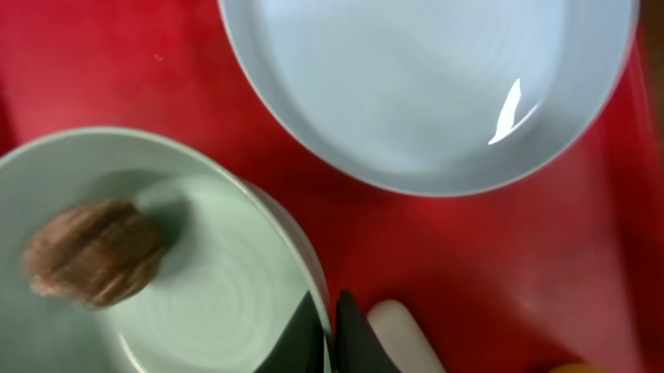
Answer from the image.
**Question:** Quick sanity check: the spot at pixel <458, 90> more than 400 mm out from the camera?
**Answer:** no

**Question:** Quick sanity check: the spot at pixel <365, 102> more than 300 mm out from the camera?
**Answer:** no

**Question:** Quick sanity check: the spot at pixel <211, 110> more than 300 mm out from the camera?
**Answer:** no

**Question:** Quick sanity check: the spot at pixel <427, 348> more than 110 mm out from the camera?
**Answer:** yes

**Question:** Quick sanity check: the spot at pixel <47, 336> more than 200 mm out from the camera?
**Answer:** no

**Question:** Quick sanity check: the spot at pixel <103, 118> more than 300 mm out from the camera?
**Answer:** no

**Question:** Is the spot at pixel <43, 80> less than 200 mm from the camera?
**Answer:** yes

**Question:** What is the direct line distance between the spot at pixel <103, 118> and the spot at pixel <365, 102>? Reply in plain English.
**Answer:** Just about 116 mm.

